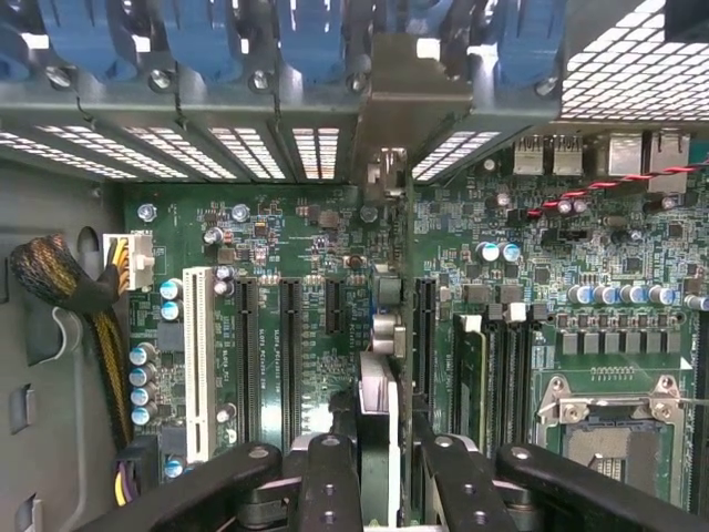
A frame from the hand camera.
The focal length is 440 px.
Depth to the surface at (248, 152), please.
13.5 centimeters, roughly.
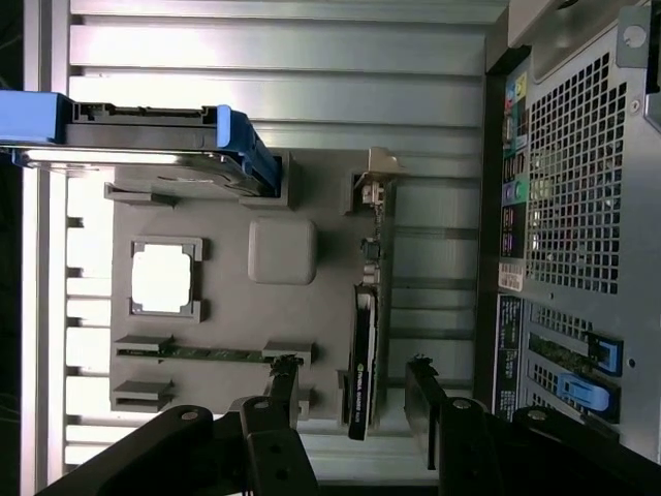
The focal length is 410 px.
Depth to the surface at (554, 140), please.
23.4 centimeters, roughly.
